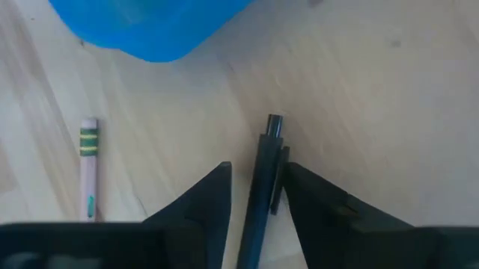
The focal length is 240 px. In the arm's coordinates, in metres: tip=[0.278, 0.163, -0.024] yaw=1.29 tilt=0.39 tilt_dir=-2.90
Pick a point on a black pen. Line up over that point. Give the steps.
Black pen: at (262, 179)
Spot straight below the gripper: (263, 175)
Error right in the picture ≈ 0.001 m
Error up in the picture ≈ 0.000 m
Picture right, in the arm's axes = (cos(yaw), sin(yaw)) = (cos(1.29), sin(1.29)) = (0.277, 0.961)
Picture up, in the arm's axes = (-sin(yaw), cos(yaw)) = (-0.961, 0.277)
Move = error right × picture right + error up × picture up = 0.001 × (0.277, 0.961) + 0.000 × (-0.961, 0.277) = (0.000, 0.001) m
New position = tip + move = (0.278, 0.163) + (0.000, 0.001) = (0.278, 0.164) m
Distance to move = √(0.000² + 0.001²) = 0.001 m
Lined up before the move (within 0.02 m)? 0.001 < 0.02, so yes
